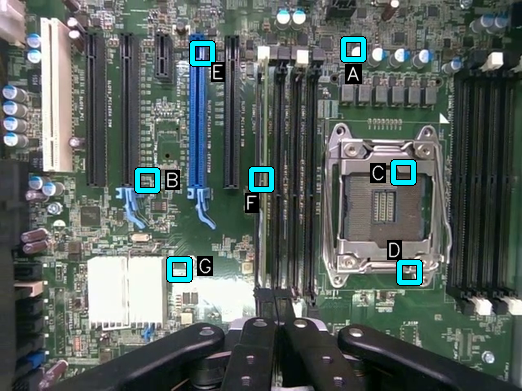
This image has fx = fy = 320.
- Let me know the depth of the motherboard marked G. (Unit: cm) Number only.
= 20.0
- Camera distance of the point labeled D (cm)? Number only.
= 20.1
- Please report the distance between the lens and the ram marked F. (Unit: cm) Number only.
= 19.8
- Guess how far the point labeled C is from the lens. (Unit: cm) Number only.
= 19.8
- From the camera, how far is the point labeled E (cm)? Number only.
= 18.8
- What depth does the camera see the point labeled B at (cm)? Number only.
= 19.7
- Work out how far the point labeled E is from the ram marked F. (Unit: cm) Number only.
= 8.2
